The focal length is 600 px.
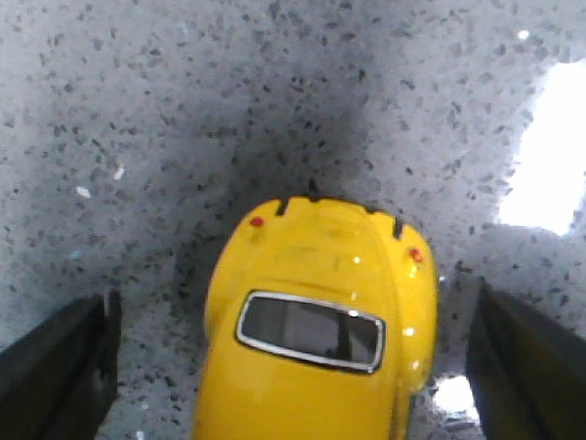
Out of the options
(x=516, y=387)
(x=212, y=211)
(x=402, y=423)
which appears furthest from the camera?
(x=212, y=211)

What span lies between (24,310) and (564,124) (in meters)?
0.135

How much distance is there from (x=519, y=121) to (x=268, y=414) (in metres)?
0.078

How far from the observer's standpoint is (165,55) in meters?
0.140

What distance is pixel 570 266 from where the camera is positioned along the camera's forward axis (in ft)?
0.425

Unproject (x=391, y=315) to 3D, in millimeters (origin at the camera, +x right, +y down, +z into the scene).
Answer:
(18, 17, 112)

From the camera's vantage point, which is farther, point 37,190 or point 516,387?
point 37,190

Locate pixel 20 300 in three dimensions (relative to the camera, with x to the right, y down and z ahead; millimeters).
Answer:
(-69, 21, 156)

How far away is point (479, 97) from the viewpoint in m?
0.129

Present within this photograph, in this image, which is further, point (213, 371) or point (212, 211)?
point (212, 211)

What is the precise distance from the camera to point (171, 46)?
14.0cm

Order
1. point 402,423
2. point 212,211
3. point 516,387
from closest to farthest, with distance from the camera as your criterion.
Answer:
point 516,387 < point 402,423 < point 212,211

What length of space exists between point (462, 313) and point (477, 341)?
0.98 inches

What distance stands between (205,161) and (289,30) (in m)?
0.036

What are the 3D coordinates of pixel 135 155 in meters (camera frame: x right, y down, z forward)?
(-0.038, -0.016, 0.145)

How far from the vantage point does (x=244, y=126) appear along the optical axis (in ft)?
0.456

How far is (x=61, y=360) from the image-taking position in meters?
0.089

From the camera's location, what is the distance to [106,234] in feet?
0.488

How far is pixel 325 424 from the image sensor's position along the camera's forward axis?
4.04 inches

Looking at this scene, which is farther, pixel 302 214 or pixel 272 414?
pixel 302 214

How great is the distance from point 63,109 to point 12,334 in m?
0.059

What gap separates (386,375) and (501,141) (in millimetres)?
56

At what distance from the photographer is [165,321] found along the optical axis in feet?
0.488
